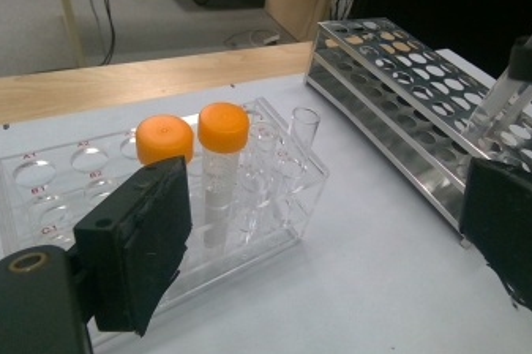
* **grip width for the orange cap near [224, 119]:** 2.0 cm
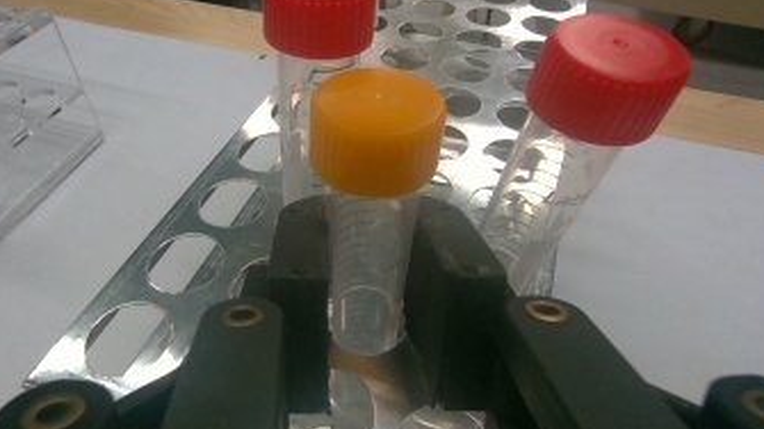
* **grip width for the red cap near [610, 71]:** 2.0 cm
